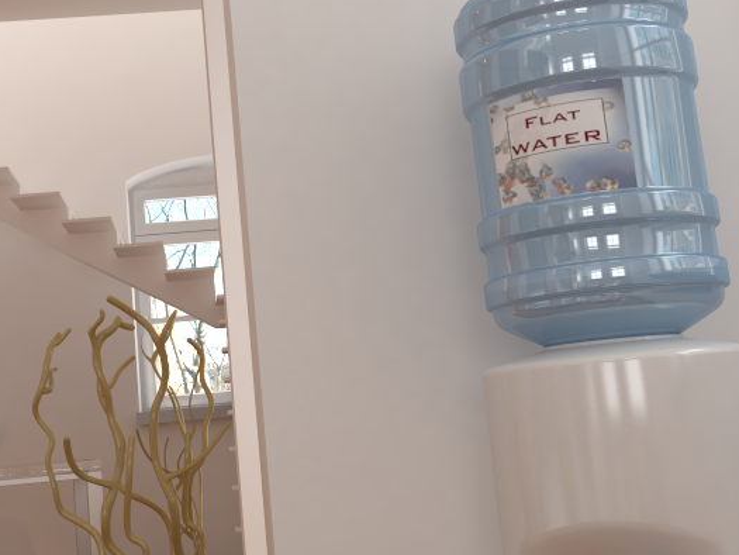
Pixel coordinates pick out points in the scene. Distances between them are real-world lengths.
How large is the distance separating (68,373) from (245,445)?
4121mm

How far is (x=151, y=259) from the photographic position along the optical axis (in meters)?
7.89

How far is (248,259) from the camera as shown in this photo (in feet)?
7.58

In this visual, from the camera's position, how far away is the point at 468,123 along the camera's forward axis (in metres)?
2.28

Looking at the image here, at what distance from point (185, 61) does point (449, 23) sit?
264 inches

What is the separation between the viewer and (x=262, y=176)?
222cm

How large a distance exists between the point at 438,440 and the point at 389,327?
211 millimetres

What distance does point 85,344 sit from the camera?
843 cm

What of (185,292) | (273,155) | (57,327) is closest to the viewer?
(273,155)

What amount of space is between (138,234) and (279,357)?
6878 millimetres

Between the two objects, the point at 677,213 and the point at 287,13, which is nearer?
the point at 677,213

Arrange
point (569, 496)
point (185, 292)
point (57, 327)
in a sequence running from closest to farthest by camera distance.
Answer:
point (569, 496) < point (185, 292) < point (57, 327)

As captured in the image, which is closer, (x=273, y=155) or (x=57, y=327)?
(x=273, y=155)

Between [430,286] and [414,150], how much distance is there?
25 cm

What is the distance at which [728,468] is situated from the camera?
5.92 feet

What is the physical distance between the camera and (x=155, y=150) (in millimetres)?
8646

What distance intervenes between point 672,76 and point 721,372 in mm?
448

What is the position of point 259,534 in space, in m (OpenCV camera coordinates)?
(-0.40, 0.92, 4.55)

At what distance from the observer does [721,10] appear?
2.37 meters

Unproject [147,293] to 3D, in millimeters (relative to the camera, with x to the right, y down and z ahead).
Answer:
(-1435, 105, 8013)

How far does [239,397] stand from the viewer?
15.1 ft

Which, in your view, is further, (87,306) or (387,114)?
(87,306)

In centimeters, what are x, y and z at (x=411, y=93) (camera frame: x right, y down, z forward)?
(8, -34, 228)
